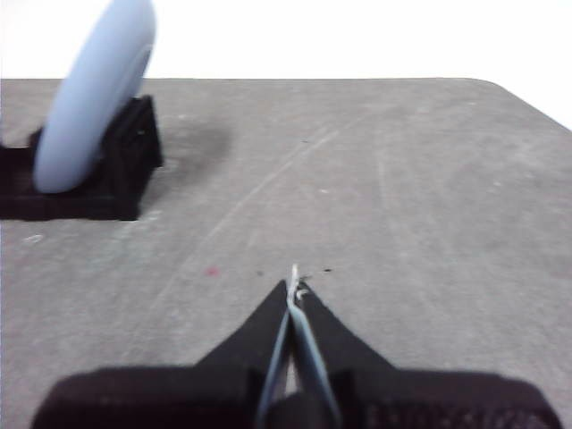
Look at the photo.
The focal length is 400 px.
Compared to the spot at (445,306), how much farther from the lens is the spot at (407,156)?
(A) 11.5 cm (B) 33.5 cm (C) 57.1 cm (D) 19.6 cm
D
How far back from the spot at (440,306) is the spot at (238,185) along the optical axis?
(A) 13.5 cm (B) 3.1 cm (C) 5.1 cm (D) 8.3 cm
A
camera to the spot at (368,304) longer than camera to the spot at (442,15)?
(A) No (B) Yes
A
dist the spot at (442,15) to the spot at (440,306)?
(A) 26.3 cm (B) 56.9 cm (C) 123.1 cm (D) 12.2 cm
B
Checking: how far is the spot at (407,156) from the spot at (374,99)?
(A) 10.0 cm (B) 20.4 cm (C) 4.9 cm (D) 2.4 cm
B
how far is it the spot at (445,306) to the spot at (238,185)
(A) 38.5 cm (B) 23.2 cm (C) 63.7 cm
B
For this image, determine the depth of the spot at (374,99).
(A) 64.9 cm (B) 132.8 cm (C) 45.4 cm (D) 92.8 cm
A
